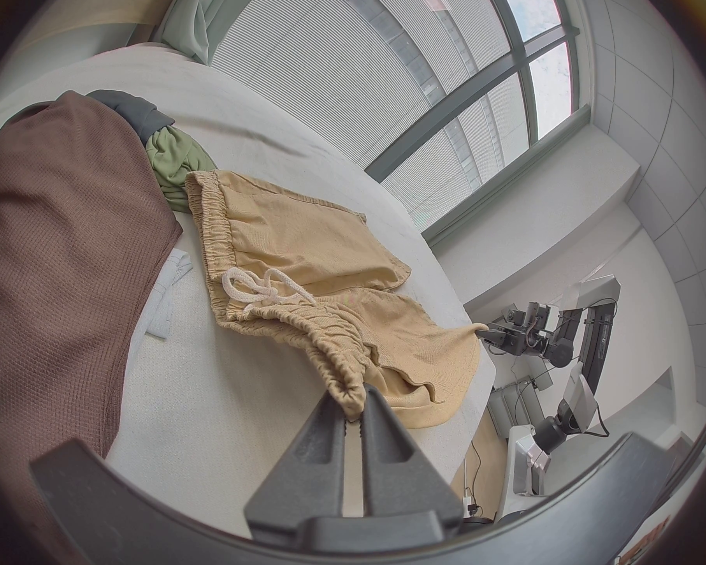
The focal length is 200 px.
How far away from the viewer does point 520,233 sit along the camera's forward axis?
1.595 meters

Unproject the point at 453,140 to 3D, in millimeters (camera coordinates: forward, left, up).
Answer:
(1274, -795, 1108)

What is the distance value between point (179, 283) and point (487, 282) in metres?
2.228

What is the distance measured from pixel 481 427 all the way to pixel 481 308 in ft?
4.432

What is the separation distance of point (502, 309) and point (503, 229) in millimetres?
959

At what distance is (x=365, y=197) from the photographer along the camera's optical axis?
79.3 centimetres

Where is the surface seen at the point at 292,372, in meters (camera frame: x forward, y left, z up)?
(0.187, 0.061, -0.090)

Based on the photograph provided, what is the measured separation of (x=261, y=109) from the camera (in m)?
0.527

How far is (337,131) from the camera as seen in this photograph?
1073 mm

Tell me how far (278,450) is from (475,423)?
0.557m

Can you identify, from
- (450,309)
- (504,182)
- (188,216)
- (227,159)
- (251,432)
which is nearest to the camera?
(251,432)

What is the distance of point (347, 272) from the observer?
0.298 metres

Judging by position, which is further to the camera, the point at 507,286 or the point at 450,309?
the point at 507,286

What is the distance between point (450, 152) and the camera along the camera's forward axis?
1.367m

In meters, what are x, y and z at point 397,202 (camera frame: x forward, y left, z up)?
(1.496, -0.350, 0.624)

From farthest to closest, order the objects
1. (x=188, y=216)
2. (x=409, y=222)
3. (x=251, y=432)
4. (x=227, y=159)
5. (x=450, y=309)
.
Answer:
(x=409, y=222)
(x=450, y=309)
(x=227, y=159)
(x=188, y=216)
(x=251, y=432)

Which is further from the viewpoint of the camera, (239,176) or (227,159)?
(227,159)

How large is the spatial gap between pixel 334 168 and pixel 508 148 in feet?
6.205

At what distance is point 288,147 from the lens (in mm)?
483

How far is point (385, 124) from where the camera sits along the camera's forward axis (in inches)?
44.75

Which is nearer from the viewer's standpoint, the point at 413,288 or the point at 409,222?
the point at 413,288

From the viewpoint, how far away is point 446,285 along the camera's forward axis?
1044 mm

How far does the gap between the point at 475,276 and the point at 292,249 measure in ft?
6.845
